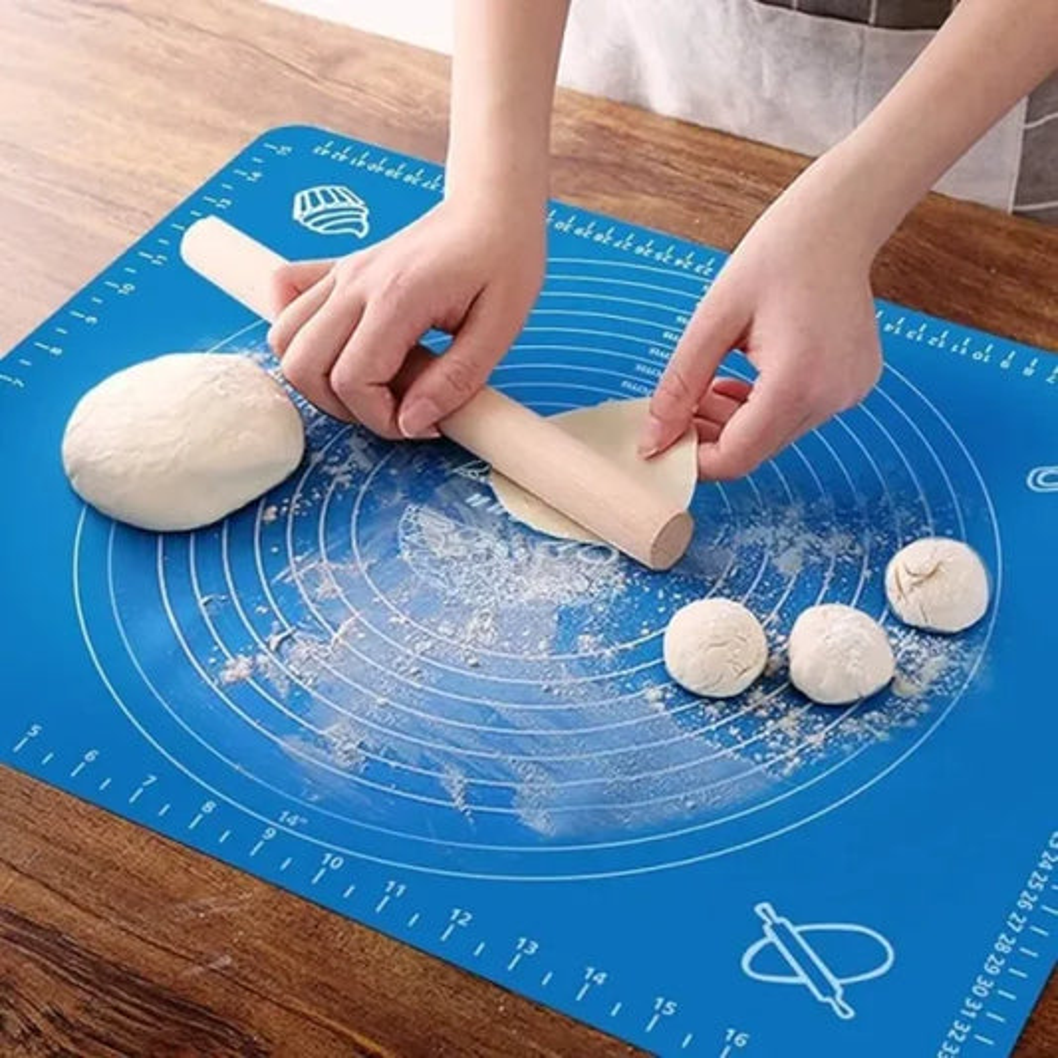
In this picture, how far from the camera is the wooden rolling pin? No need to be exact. 1.16 m.
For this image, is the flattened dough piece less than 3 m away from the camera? Yep.
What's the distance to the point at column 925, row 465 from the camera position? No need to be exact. 1.18 m.
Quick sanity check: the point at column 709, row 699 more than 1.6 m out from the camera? Nope.
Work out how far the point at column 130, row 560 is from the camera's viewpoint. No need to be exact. 1.15 m.
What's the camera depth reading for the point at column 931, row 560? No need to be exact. 1.10 m.
